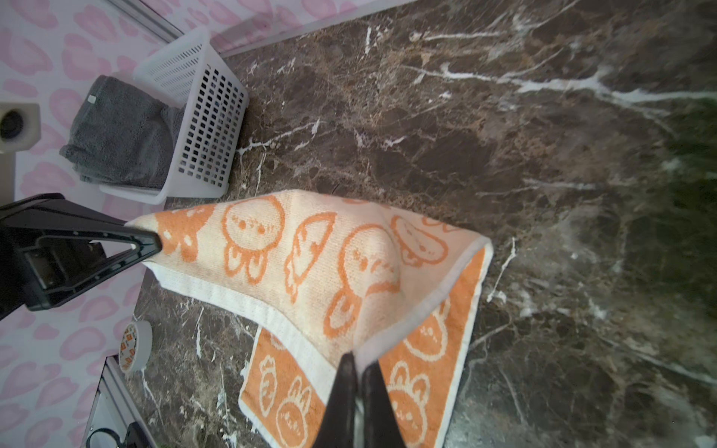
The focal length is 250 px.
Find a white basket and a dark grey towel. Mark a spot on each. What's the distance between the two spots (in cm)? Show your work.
White basket: at (185, 72), depth ≈ 48.0 cm
Dark grey towel: at (118, 148), depth ≈ 50.5 cm
Gap across the image ≈ 20.0 cm
Depth gap = 50.5 − 48.0 = 2.5 cm
Total distance = √(gap across the image² + depth gap²) = √(20.0² + 2.5²) = 20.2 cm
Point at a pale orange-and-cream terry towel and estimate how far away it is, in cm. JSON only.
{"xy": [349, 274], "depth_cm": 12.0}
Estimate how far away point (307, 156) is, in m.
0.364
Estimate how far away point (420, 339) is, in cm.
23.3
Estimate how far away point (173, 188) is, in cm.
36.0
